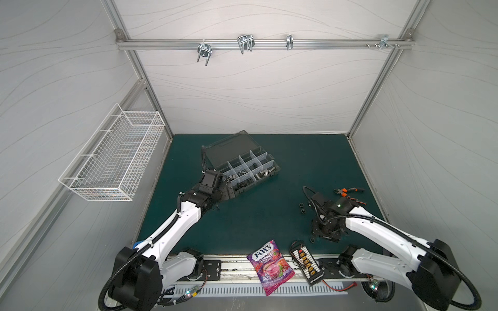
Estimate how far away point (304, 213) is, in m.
0.90
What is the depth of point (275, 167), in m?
1.06
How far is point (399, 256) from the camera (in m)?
0.47
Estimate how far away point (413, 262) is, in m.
0.44
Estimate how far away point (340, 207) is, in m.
0.58
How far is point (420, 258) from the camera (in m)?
0.42
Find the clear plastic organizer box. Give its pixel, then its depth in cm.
(242, 161), 105.5 cm
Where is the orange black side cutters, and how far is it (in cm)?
(343, 191), 96.8 cm
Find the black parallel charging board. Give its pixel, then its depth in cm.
(299, 253), 77.8 cm
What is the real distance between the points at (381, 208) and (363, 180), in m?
0.16
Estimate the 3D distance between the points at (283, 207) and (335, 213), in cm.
37.6
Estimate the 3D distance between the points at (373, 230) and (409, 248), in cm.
7.8
